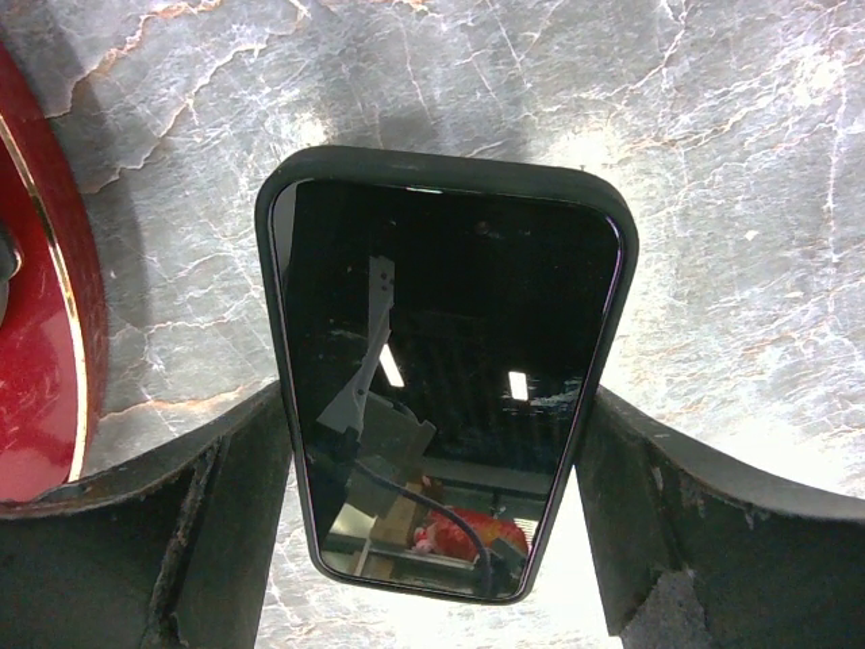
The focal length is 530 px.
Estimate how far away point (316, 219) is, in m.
0.100
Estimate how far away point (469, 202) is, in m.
0.097
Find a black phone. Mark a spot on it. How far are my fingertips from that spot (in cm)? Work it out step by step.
Where the fingertips would meet: pixel (434, 393), depth ≈ 14.9 cm
Black phone: pixel (446, 291), depth ≈ 10.7 cm
Ahead = object depth - fingertip depth = 10.7 - 14.9 = -4.2 cm
Right of the fingertips ≈ 0.3 cm
Down from the fingertips ≈ -2.6 cm
Total distance = √(ahead² + right² + down²) = √((-4.2)² + 0.3² + (-2.6)²) = 4.9 cm
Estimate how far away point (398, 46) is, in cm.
13.6
